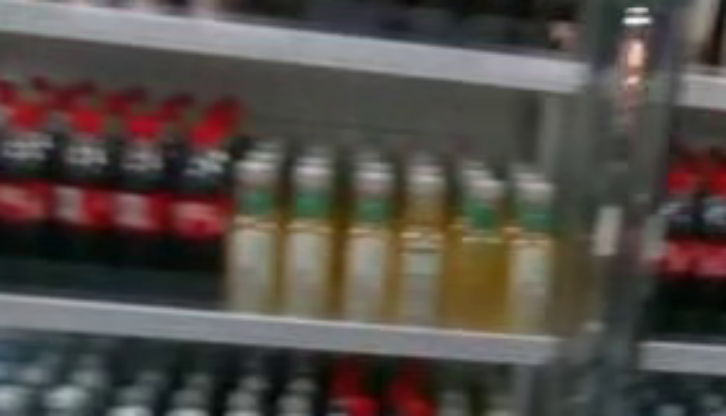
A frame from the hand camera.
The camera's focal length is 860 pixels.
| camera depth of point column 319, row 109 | 55.8 in |
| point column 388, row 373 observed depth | 50.2 in |
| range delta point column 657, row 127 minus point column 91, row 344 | -14.3 in |
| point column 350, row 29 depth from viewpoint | 43.6 in |
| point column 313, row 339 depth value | 43.4 in |
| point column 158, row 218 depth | 43.5 in |
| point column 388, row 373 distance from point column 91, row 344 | 17.6 in |
